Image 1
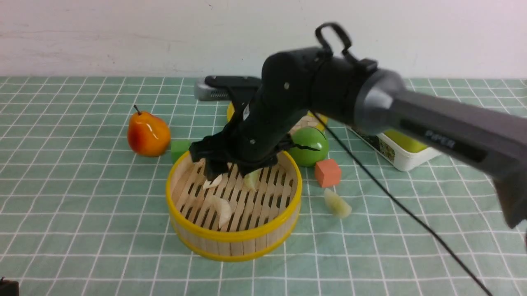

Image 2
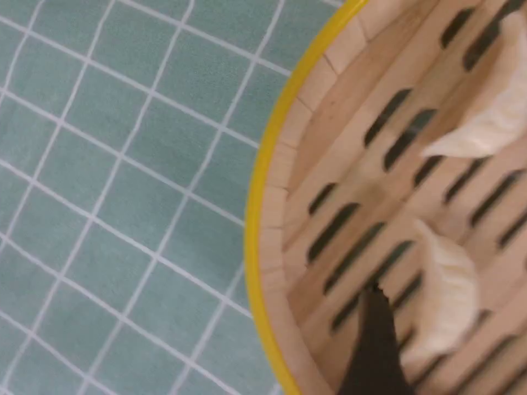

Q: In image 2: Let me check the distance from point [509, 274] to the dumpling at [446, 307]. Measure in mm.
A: 29 millimeters.
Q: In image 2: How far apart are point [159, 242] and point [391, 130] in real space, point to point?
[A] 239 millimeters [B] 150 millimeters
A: [B]
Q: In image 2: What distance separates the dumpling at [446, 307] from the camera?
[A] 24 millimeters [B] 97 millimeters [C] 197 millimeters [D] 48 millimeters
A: [C]
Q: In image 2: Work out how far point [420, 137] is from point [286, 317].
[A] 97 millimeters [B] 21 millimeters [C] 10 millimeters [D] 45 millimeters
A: [A]
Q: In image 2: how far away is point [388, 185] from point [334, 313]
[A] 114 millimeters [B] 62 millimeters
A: [B]
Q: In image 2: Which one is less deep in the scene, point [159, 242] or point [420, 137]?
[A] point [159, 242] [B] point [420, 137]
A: [B]
